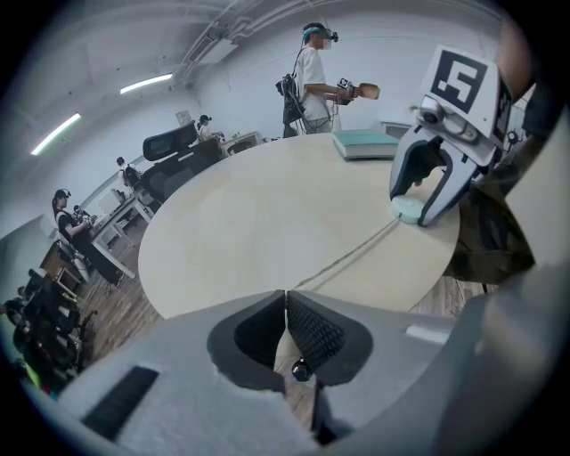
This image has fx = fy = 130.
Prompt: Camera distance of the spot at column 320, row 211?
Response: 19.5 cm, roughly.

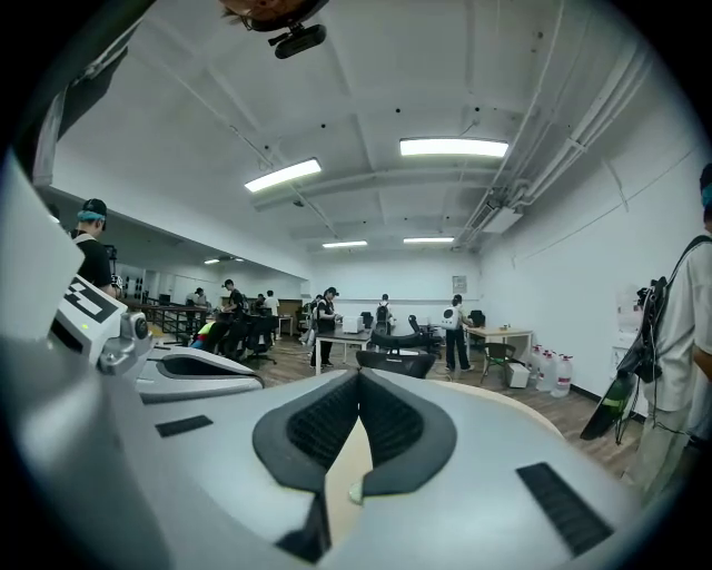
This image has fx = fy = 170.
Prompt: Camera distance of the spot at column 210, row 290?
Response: 443.4 cm, roughly.

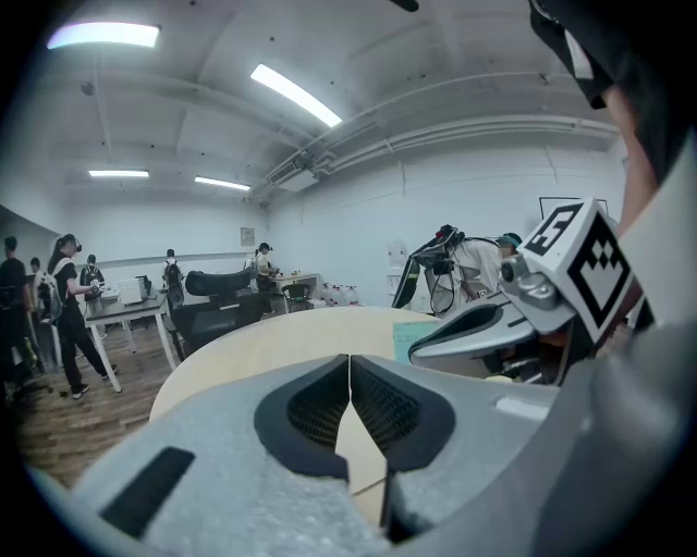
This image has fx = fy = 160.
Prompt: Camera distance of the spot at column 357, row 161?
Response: 249.8 cm, roughly.

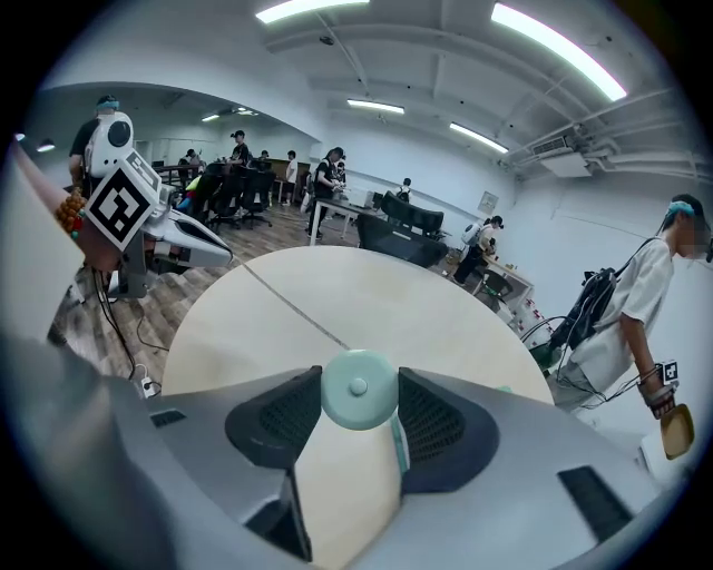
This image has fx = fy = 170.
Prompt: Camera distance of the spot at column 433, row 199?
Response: 369.5 cm, roughly.

